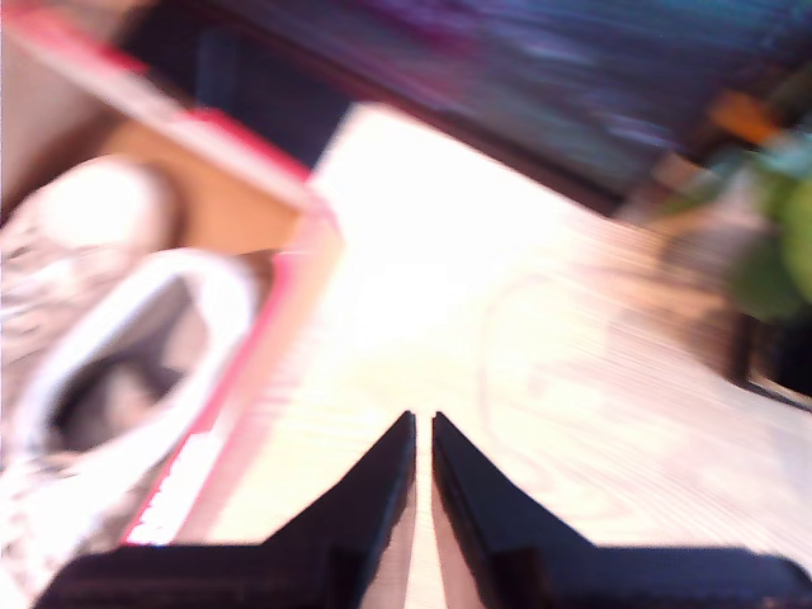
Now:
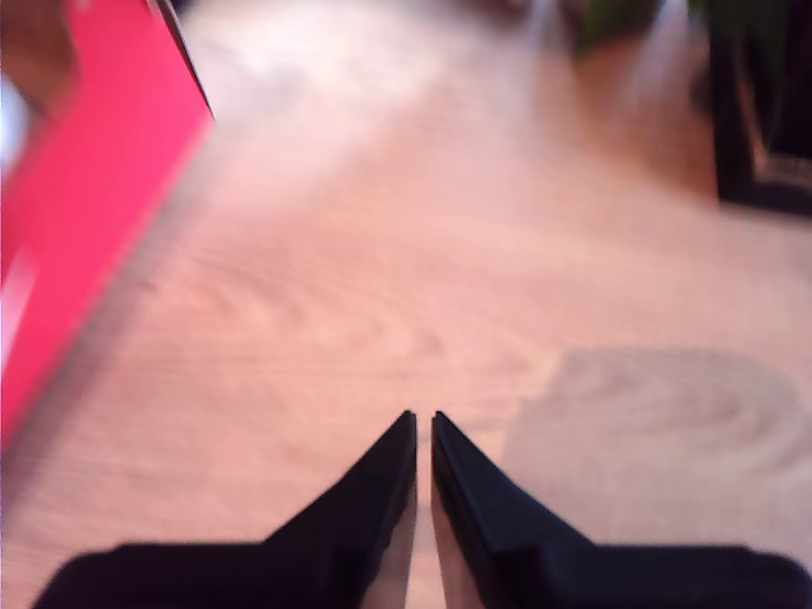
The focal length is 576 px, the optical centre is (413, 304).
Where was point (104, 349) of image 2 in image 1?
[266, 423]
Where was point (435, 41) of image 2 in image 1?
[533, 191]
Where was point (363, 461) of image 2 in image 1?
on the gripper
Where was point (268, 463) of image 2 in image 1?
hidden
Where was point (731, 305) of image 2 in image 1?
[716, 465]
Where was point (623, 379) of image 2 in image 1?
[620, 509]
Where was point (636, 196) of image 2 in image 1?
[666, 361]
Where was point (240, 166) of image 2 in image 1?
[367, 289]
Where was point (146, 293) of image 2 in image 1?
[295, 385]
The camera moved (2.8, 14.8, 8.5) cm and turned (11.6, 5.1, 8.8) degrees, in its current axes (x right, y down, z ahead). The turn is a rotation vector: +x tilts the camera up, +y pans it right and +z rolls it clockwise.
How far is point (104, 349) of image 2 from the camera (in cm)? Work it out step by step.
Same point in image 1: (266, 423)
Lens distortion: small
Corrected for the turn = (266, 423) rotated by (-11.6, -5.1, -8.8) degrees = (229, 585)
Disparity in y = 585 − 349 = 236 px
Pixels from centre = 585 − 304 = 281 px
Depth = (focal length × move down − pixels from centre × move ahead) / disparity = (576 × 14.8 − 281 × 8.5) / 236 = (8524.8 − 2388.5) / 236 = 6136.3 / 236 = 26.0 cm
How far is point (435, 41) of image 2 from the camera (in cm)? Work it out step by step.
Same point in image 1: (533, 191)
Lens distortion: small
Corrected for the turn = (533, 191) rotated by (-11.6, -5.1, -8.8) degrees = (469, 297)
Disparity in y = 297 − 41 = 256 px
Pixels from centre = 297 − 304 = -7 px
Depth = (focal length × move down − pixels from centre × move ahead) / disparity = (576 × 14.8 − (-7) × 8.5) / 256 = (8524.8 − (-59.5)) / 256 = 8584.3 / 256 = 33.5 cm
